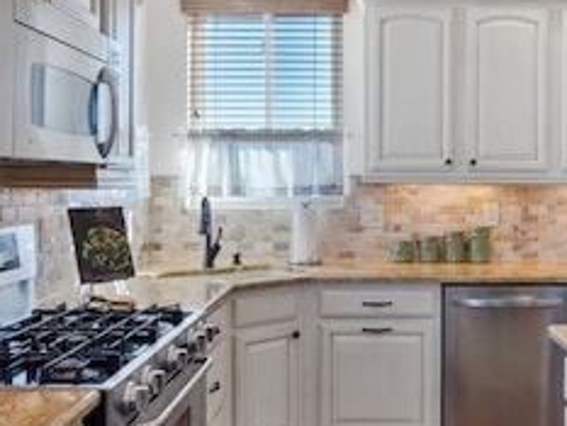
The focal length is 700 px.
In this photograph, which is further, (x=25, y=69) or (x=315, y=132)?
(x=315, y=132)

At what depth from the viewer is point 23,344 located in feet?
6.65

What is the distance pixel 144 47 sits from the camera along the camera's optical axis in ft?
12.8

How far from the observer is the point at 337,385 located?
3.38m

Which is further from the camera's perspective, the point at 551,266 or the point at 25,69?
the point at 551,266

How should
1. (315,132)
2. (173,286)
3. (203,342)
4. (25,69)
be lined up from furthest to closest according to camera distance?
(315,132)
(173,286)
(203,342)
(25,69)

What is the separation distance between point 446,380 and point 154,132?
202 cm

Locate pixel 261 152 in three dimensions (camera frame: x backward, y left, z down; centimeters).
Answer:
(-386, 10, -34)

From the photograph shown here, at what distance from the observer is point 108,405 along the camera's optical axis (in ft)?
5.27

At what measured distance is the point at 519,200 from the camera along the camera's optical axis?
12.4 feet

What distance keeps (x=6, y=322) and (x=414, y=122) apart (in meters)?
2.11

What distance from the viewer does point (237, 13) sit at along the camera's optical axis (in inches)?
152

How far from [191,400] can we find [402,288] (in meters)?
1.37

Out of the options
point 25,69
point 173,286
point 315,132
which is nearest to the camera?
point 25,69

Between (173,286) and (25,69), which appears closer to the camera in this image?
(25,69)

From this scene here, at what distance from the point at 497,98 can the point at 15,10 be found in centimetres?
252

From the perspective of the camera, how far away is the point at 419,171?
11.7 feet

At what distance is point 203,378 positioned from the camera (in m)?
2.45

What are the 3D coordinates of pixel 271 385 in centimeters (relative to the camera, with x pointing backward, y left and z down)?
(-324, 3, 77)

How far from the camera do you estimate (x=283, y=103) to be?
388cm

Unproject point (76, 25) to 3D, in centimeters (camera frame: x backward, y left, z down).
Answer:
(-199, 55, -52)

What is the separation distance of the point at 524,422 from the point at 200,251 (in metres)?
1.87

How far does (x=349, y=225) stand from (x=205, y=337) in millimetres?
1555
